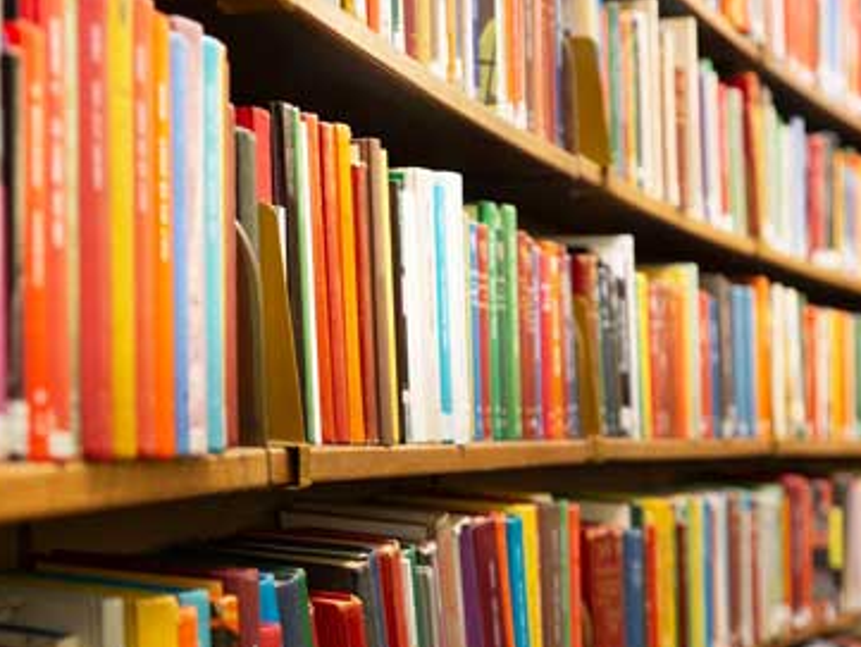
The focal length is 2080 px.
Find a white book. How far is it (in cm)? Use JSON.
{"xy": [308, 287], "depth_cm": 128.1}
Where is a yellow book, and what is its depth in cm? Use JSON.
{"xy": [120, 220], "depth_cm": 102.2}
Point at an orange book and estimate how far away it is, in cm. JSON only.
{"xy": [141, 216], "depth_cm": 104.2}
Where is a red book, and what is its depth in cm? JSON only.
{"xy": [58, 204], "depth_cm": 98.6}
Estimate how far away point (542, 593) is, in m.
1.656
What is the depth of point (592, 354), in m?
1.812
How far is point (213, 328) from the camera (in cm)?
111.0
